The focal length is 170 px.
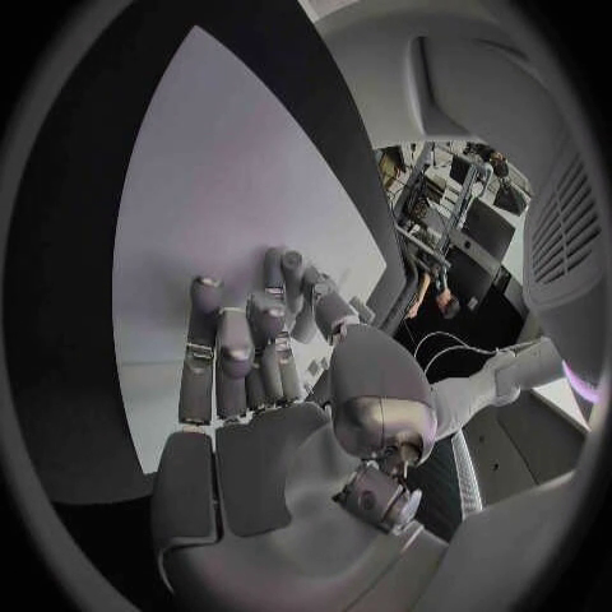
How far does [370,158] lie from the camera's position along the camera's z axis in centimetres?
14.7

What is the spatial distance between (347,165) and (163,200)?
14.5 cm

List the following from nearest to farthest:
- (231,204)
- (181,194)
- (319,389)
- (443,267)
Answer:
(181,194)
(231,204)
(319,389)
(443,267)

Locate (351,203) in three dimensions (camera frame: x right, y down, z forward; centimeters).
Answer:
(5.2, -8.4, 16.1)

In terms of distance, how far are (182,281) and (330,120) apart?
0.140 m

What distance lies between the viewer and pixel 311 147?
0.338ft

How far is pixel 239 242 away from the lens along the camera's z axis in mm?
109

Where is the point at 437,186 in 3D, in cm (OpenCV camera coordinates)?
(93.3, -64.5, 84.1)

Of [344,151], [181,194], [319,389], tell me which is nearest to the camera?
[181,194]

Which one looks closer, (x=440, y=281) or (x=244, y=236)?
(x=244, y=236)

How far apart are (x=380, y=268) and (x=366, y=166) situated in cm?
19.9

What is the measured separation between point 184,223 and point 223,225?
0.025 meters

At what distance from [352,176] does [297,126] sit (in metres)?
0.077

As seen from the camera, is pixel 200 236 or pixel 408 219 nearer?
pixel 200 236

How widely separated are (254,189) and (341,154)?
0.269ft

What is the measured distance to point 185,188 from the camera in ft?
0.229

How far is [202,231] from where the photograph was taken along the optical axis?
0.289ft

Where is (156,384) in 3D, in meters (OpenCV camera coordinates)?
(-0.127, 0.056, 0.112)

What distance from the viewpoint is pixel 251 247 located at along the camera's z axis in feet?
0.386

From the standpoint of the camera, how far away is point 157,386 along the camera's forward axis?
11.3 cm

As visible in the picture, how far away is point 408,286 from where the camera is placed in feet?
2.947

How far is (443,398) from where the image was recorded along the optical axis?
32.5 centimetres

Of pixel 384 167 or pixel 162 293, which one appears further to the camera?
pixel 384 167
